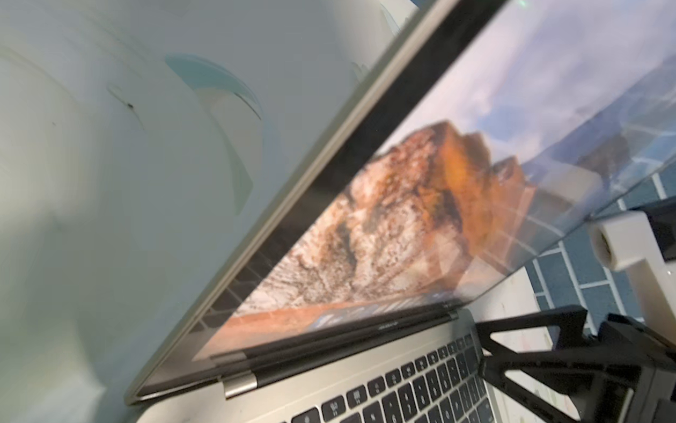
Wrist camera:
Input: What depth would a depth sensor at the camera report for the surface at (565,37)? (in mm) A rough figure will do. Say it as you would aloud.
Output: Seventy-nine millimetres
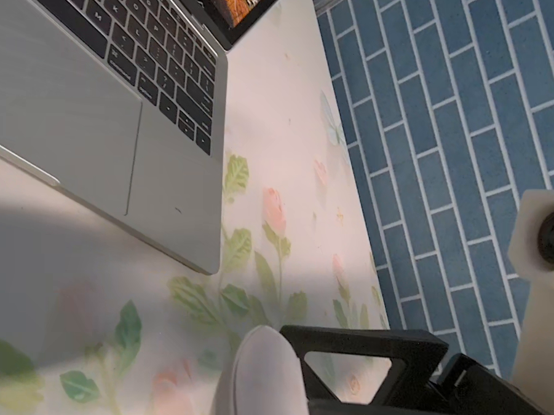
Input: What depth would a depth sensor at the camera report for the surface at (451,52)? (in mm) A rough figure will do. Say it as you would aloud.
Output: Six hundred ninety-six millimetres
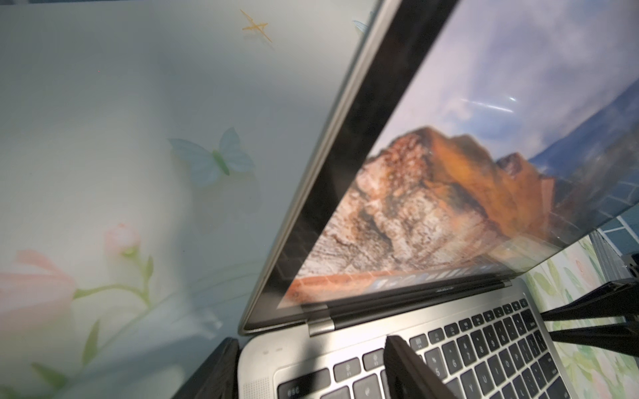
Input: What depth would a depth sensor at the camera report for the surface at (67,293)? (in mm) A rough figure will do. Say it as you would aloud.
Output: Eighty millimetres
